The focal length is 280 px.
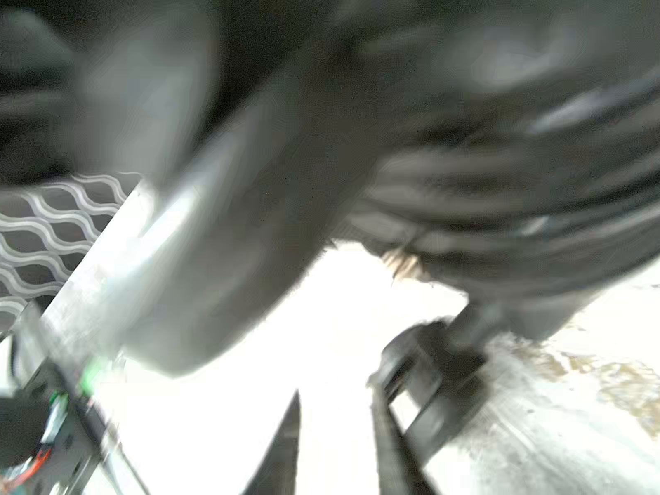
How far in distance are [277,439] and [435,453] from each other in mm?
41

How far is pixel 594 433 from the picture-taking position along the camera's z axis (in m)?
0.130

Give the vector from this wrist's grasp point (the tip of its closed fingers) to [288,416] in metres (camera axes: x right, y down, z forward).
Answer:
(-0.018, 0.000, -0.007)

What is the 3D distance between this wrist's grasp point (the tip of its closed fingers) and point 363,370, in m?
0.107

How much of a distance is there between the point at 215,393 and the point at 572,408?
252 millimetres

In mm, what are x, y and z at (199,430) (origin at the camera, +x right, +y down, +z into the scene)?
(-107, 141, 236)

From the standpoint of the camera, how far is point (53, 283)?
0.530 m

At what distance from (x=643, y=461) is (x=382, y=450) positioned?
141mm

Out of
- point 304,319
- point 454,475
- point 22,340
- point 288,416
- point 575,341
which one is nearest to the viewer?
point 454,475

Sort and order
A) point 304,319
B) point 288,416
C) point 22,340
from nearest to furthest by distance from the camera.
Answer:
point 288,416
point 304,319
point 22,340

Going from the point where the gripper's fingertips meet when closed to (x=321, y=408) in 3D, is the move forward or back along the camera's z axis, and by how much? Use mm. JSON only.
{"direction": "forward", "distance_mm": 102}

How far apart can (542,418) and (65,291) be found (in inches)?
25.52

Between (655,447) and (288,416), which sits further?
(655,447)

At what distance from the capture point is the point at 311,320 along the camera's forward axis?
0.235 metres

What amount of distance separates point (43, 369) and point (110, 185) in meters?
0.353

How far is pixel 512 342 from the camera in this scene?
162 millimetres

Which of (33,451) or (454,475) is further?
(33,451)

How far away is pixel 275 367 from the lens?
0.230m

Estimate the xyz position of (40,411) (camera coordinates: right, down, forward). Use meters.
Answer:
(-0.293, 0.156, 0.297)

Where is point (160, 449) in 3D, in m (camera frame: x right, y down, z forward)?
(-0.144, 0.162, 0.247)

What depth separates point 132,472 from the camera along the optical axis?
0.250 metres

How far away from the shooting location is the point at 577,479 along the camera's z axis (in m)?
0.126

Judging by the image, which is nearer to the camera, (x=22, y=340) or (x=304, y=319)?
(x=304, y=319)

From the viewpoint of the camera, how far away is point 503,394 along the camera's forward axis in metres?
0.153

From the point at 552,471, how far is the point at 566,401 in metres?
0.032

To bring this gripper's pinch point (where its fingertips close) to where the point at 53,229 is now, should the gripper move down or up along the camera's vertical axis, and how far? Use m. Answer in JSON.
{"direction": "up", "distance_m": 0.080}

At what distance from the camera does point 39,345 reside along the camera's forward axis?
42.7 cm
